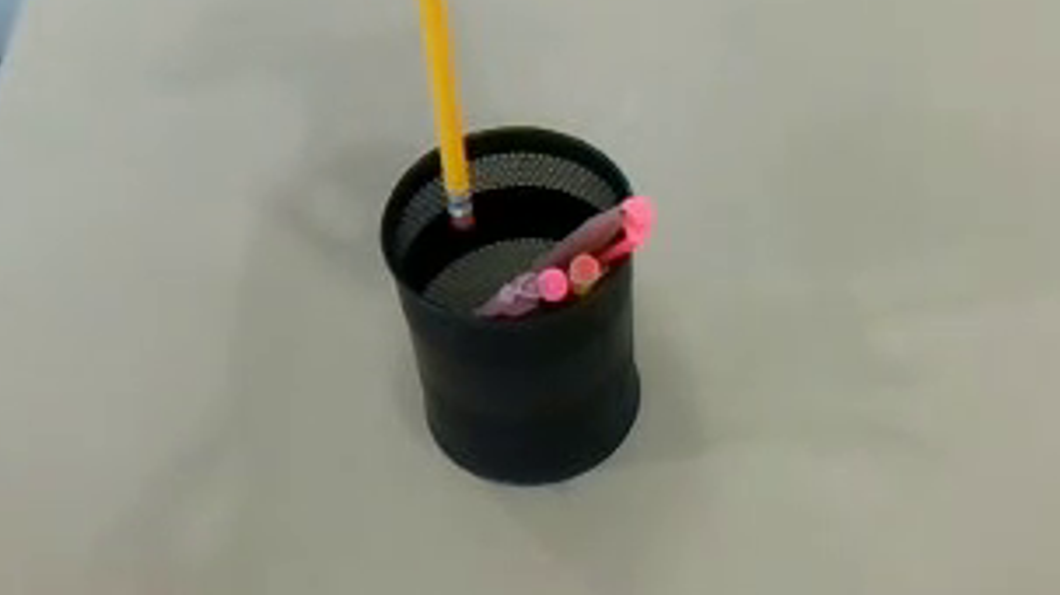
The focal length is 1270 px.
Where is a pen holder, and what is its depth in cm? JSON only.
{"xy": [533, 397], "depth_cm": 41.8}
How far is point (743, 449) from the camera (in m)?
0.456
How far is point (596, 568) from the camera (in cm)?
44.1
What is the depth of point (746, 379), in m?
0.471
